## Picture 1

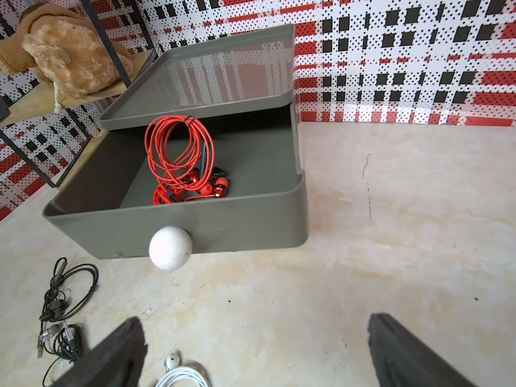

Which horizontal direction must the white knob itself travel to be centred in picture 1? Right
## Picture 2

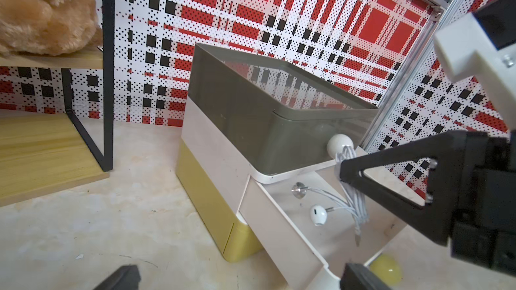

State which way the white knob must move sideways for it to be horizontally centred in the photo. Left
